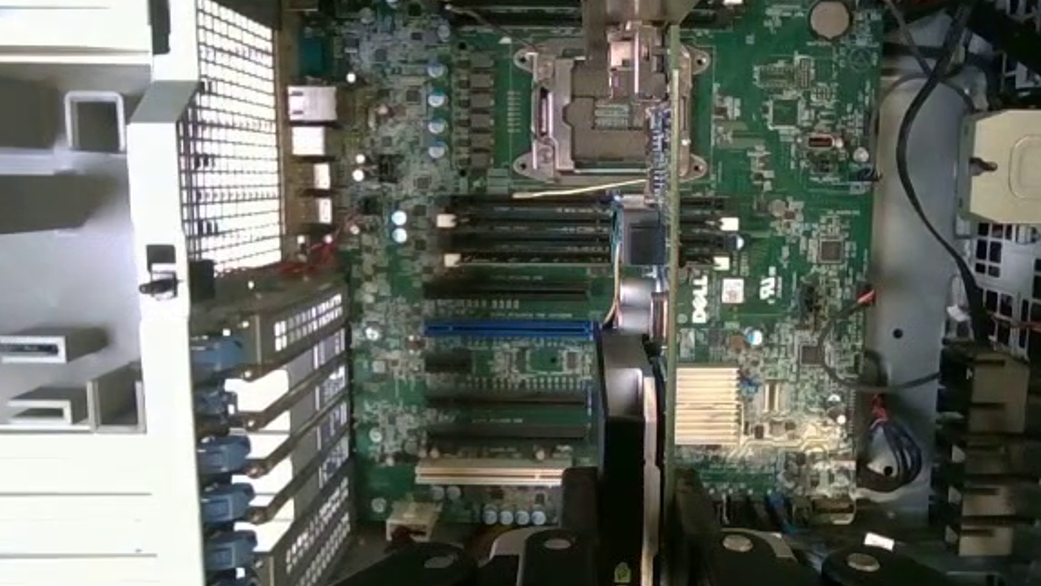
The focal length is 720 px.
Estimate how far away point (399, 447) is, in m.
0.400
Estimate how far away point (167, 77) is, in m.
0.245
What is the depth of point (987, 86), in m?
0.375
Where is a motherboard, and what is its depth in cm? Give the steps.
Position in the image: (497, 234)
Opposite edges: (335, 227), (870, 238)
Apparent size = sqrt((870 - 335)^2 + (238 - 227)^2) = 535 px
True size ≈ 28.7 cm
Distance from the camera = focal length * true size / apparent size = 720 * 28.7 / 535 = 38.6 cm
